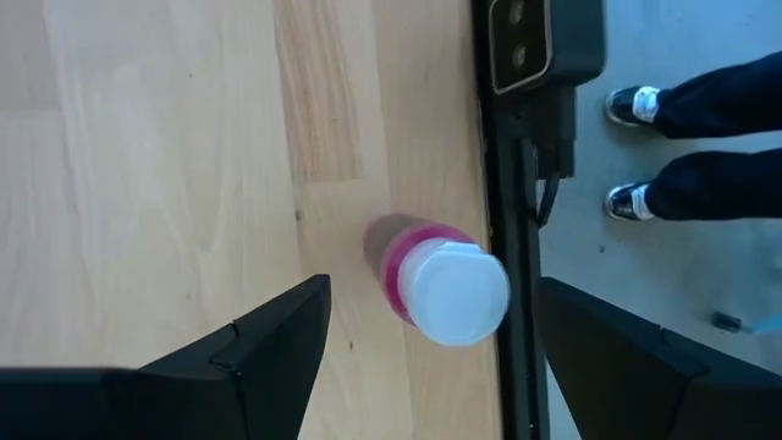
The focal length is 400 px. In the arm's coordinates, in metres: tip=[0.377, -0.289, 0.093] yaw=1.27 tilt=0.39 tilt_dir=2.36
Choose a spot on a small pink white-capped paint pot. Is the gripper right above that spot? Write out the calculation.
Small pink white-capped paint pot: pixel (440, 284)
Spot straight below the gripper: (431, 293)
Error right in the image ~ 0.000 m
Error up in the image ~ 0.003 m
Image right, in the arm's axes = (cos(yaw), sin(yaw)) = (cos(1.27), sin(1.27)) = (0.296, 0.955)
Image up, in the arm's axes = (-sin(yaw), cos(yaw)) = (-0.955, 0.296)
Move = error right * image right + error up * image up = 0.000 * (0.296, 0.955) + 0.003 * (-0.955, 0.296) = (-0.003, 0.001) m
Goal = tip + move = (0.377, -0.289) + (-0.003, 0.001) = (0.374, -0.288) m
Distance to move = sqrt((-0.003)**2 + 0.001**2) = 0.003 m
Lined up (within 0.02 m)? 0.003 < 0.02, so yes
